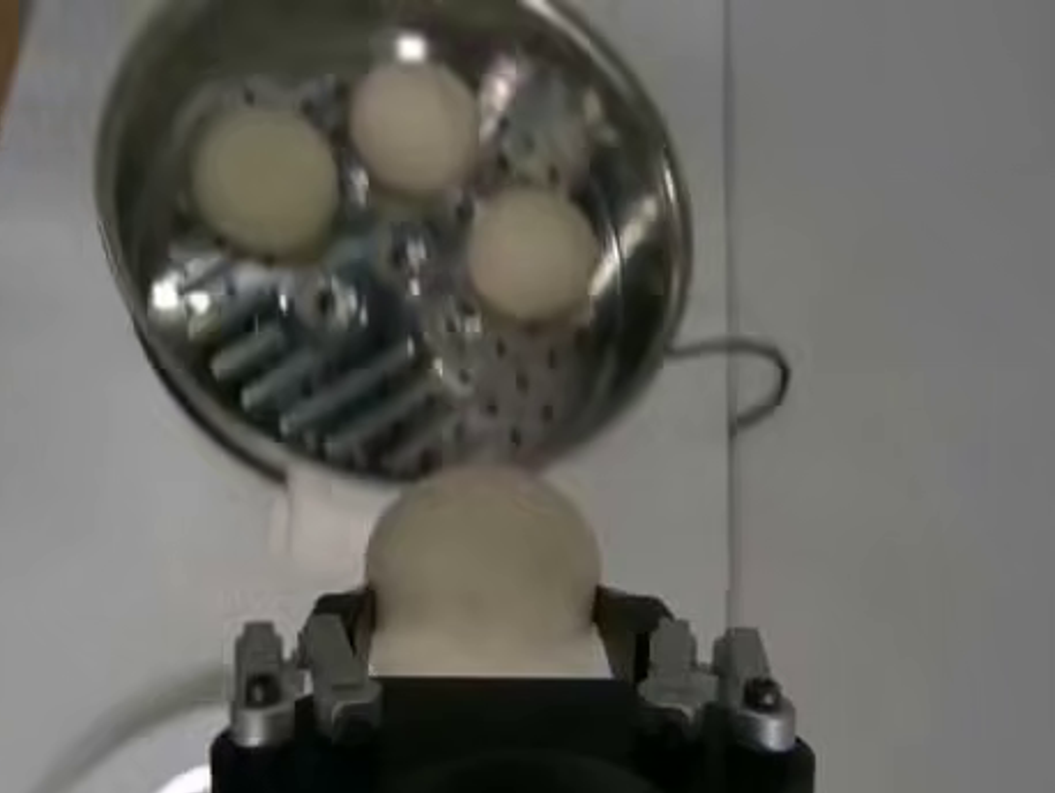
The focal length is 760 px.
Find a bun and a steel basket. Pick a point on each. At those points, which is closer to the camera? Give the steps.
Bun: pixel (480, 561), depth ≈ 21.6 cm
Steel basket: pixel (395, 222), depth ≈ 43.9 cm
Compare the depths: 21.6 < 43.9
Closer to the camera: bun
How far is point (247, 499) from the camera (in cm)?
52.7
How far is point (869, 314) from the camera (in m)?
0.686
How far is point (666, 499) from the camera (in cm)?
59.7
